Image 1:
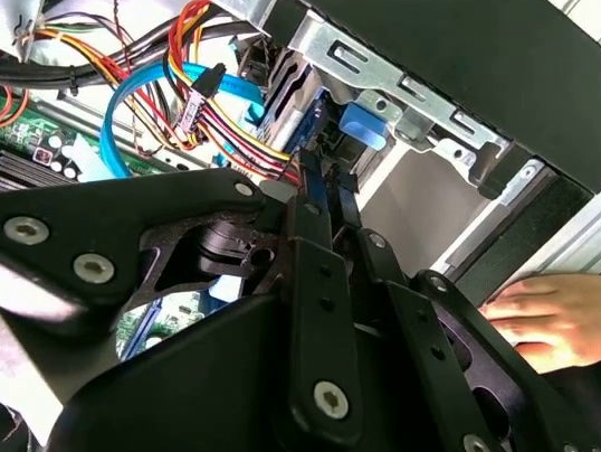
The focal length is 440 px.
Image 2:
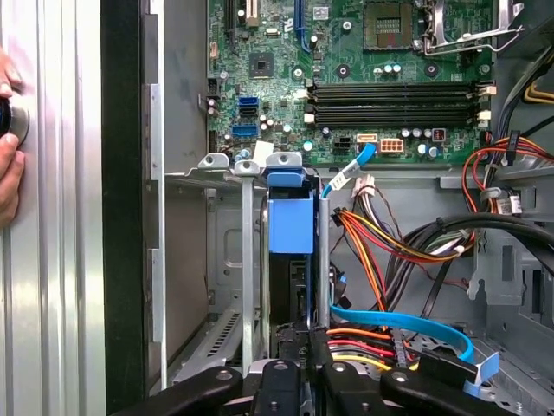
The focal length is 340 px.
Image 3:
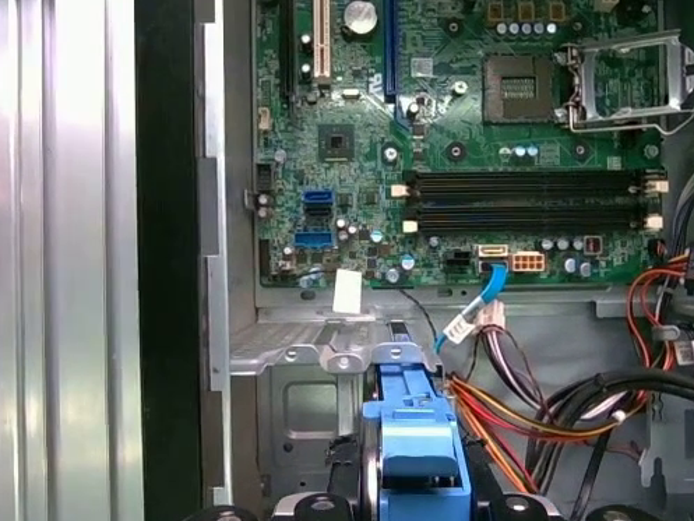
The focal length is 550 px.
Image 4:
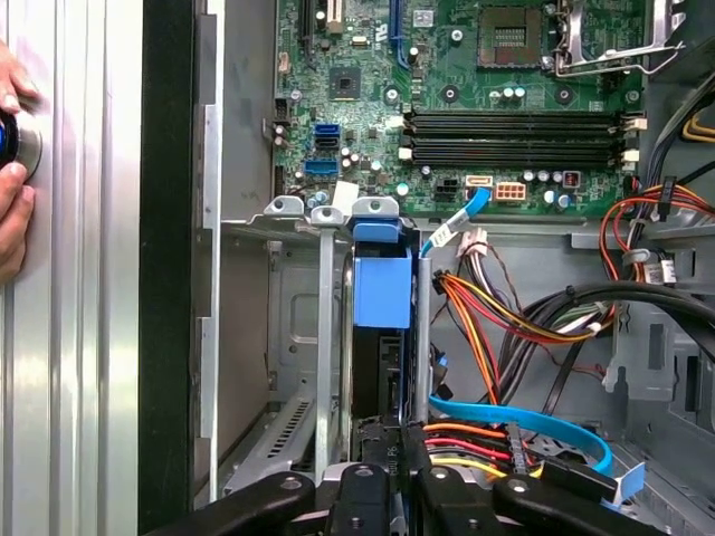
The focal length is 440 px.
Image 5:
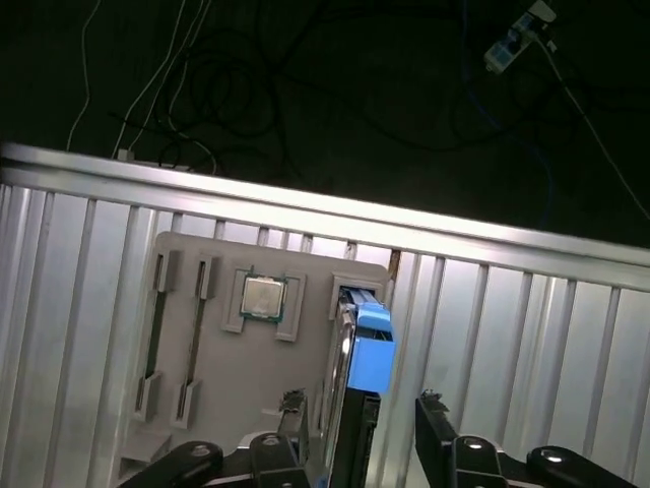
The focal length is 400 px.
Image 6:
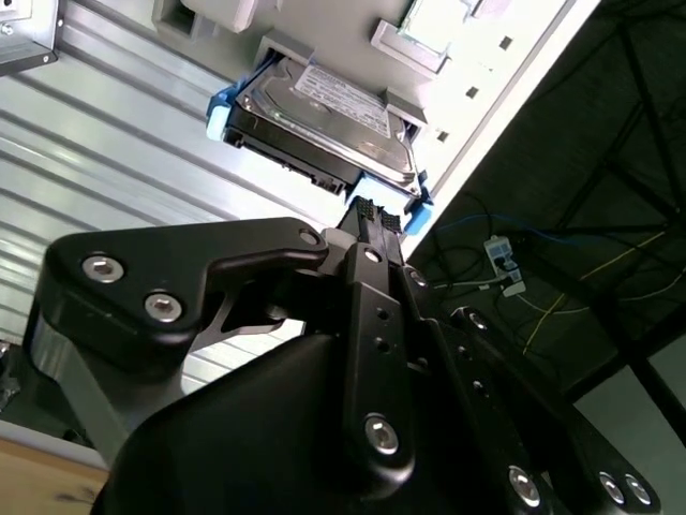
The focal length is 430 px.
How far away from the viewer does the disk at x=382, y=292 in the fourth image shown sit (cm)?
About 16.5 cm
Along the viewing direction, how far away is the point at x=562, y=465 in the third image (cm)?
About 33.5 cm
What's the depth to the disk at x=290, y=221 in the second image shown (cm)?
About 16.5 cm
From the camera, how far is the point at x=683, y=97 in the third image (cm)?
About 29.1 cm
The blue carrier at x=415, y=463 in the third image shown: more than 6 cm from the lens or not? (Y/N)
Y
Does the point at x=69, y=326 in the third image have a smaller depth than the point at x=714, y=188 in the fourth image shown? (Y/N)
N
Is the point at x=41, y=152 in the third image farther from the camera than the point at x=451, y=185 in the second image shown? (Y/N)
Y
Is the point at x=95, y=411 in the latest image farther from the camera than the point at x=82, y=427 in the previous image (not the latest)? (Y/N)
N
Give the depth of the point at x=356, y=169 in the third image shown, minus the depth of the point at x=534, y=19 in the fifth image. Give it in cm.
-80.9 cm
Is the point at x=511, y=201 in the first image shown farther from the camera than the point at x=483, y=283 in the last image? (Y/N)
N
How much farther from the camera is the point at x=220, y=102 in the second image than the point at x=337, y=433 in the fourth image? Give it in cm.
13.3 cm
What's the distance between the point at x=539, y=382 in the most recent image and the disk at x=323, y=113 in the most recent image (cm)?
About 17.0 cm
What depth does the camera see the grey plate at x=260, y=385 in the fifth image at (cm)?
About 35.3 cm
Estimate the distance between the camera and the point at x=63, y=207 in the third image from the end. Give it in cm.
About 34.0 cm
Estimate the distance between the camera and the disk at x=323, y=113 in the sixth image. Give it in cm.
About 22.3 cm
